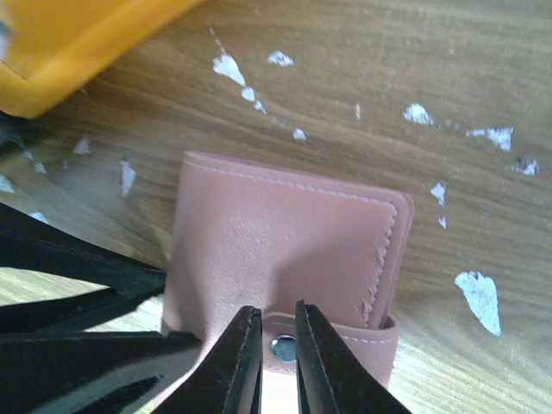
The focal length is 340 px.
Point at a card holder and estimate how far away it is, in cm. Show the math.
Position in the image: (269, 237)
Endpoints: (172, 252), (394, 286)
Size in the image = sqrt((394 - 172)**2 + (286 - 252)**2) = 225 px
Real size ~ 7.3 cm
Distance = focal length * real size / size in the image = 340 * 7.3 / 225 = 11.0 cm
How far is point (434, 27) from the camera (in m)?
0.103
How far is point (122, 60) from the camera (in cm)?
13.0
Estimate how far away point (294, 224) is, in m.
0.101
